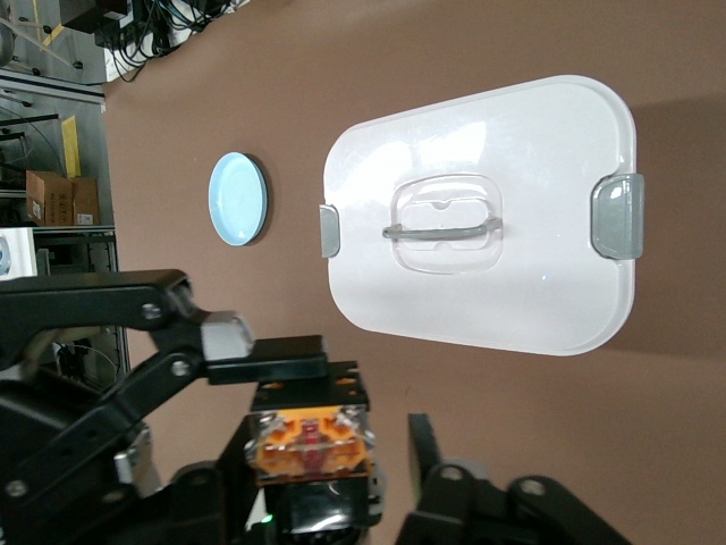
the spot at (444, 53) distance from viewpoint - 58.1cm
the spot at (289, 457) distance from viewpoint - 12.7cm
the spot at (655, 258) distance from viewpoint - 45.6cm
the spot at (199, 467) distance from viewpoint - 11.9cm
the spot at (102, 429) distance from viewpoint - 12.6cm
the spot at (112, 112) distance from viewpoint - 123.9cm
